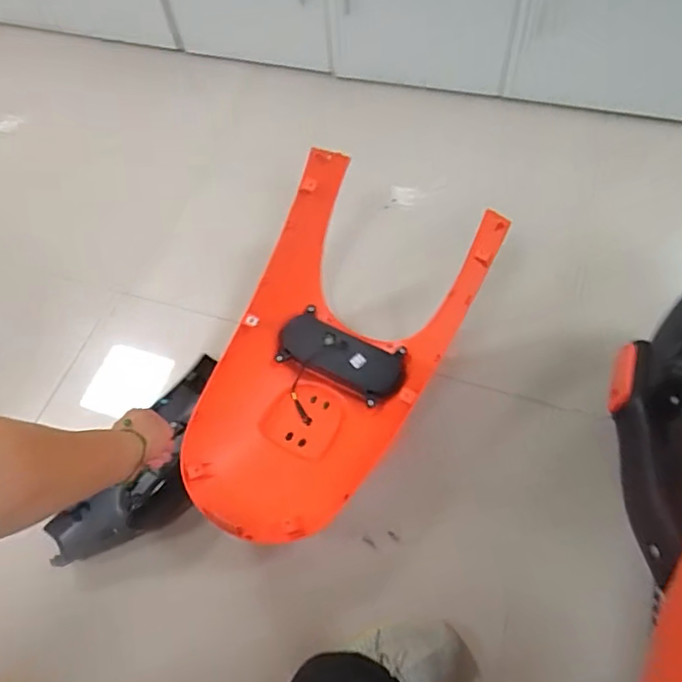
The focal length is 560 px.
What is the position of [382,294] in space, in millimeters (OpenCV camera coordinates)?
(75, -83, 1015)

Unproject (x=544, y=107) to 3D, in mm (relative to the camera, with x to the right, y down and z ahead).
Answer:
(470, -540, 1297)

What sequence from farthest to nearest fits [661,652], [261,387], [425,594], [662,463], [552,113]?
1. [552,113]
2. [261,387]
3. [425,594]
4. [662,463]
5. [661,652]

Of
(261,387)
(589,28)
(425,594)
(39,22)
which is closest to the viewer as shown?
(425,594)

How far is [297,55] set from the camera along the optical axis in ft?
4.446

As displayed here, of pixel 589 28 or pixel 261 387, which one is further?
pixel 589 28

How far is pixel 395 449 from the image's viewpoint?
2.801 ft

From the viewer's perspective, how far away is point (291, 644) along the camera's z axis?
780mm

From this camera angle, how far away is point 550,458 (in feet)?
2.731

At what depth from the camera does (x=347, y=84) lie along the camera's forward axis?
1412 mm

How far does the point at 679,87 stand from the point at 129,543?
54.89 inches

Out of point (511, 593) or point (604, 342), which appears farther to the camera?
point (604, 342)

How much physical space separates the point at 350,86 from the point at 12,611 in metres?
1.297

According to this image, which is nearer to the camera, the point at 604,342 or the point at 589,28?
the point at 604,342

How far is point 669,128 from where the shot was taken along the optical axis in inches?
48.49

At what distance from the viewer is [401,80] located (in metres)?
1.388

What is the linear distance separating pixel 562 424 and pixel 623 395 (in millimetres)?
215

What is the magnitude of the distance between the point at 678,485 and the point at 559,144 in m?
0.888

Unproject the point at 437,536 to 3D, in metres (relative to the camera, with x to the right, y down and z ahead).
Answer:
(0.138, 0.279, 0.802)

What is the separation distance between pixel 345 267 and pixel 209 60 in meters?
0.762

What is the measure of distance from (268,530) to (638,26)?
4.003ft

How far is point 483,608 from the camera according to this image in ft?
2.509

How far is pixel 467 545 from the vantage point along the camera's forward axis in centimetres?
79.0
